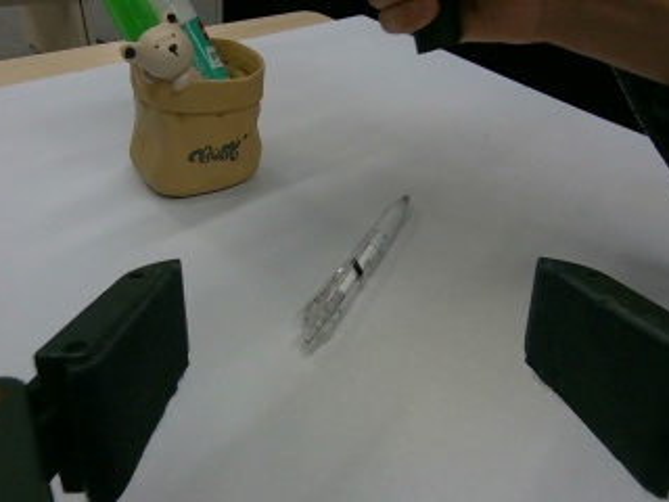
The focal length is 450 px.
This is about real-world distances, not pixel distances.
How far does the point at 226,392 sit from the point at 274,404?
0.022m

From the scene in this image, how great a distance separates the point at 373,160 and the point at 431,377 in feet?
0.635

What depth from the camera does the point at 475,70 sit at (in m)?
0.549

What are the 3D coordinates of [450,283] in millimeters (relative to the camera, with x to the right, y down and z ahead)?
(69, 19, 274)

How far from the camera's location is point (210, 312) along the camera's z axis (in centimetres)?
22.6

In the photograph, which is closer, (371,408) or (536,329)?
(536,329)

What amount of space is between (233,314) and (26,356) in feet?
0.301

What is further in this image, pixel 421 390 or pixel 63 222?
pixel 63 222

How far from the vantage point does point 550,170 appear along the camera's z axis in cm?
39.8

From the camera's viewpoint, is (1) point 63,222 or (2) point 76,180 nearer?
(1) point 63,222

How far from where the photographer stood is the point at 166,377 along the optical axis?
0.086m

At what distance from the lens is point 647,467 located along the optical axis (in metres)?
0.074

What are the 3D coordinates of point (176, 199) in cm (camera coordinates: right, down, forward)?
(-10.1, -3.3, 28.5)

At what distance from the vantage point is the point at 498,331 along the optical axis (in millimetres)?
252

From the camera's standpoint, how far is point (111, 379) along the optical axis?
67mm

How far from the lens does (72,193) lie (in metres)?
0.273

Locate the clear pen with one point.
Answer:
[354, 275]

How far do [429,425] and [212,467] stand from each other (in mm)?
95
